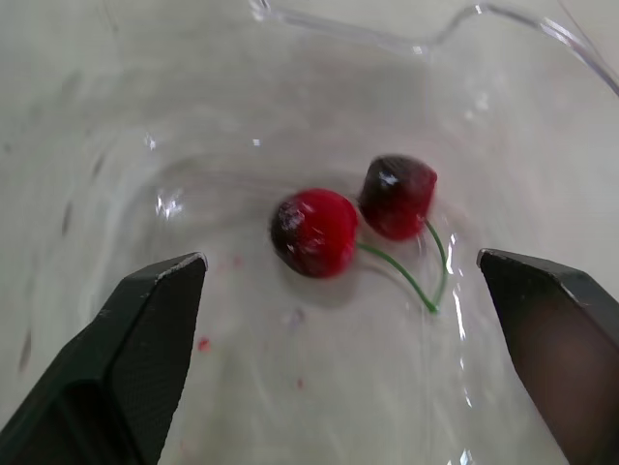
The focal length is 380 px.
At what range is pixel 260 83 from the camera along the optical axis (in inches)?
6.32

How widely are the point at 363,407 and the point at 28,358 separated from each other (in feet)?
0.342

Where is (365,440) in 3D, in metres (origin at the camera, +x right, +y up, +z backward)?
(0.018, -0.067, -0.124)

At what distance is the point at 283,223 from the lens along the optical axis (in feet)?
0.408

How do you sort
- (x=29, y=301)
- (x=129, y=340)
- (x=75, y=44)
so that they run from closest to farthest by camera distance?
(x=129, y=340) < (x=29, y=301) < (x=75, y=44)

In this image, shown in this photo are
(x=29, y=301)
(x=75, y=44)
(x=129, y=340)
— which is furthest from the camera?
(x=75, y=44)

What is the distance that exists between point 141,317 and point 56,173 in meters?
0.095

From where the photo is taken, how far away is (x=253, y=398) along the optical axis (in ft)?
0.399

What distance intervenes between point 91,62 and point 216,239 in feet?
0.289

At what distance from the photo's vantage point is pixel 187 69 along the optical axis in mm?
156

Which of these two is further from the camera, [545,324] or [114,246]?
[114,246]

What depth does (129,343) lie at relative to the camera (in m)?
0.061

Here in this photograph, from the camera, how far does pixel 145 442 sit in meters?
0.064

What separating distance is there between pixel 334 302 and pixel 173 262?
0.063m

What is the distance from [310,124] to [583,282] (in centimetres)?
11.4

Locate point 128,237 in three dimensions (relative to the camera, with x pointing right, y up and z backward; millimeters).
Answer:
(-62, -1, -130)

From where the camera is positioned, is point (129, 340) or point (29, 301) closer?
point (129, 340)

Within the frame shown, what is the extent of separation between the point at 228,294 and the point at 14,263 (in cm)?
6.8

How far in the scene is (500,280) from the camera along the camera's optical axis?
0.090 m

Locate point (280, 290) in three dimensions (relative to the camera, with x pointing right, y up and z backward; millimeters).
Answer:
(-10, -19, -134)

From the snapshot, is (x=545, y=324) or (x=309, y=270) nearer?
(x=545, y=324)

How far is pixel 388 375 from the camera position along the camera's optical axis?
132mm

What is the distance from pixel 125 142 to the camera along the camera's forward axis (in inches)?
5.53
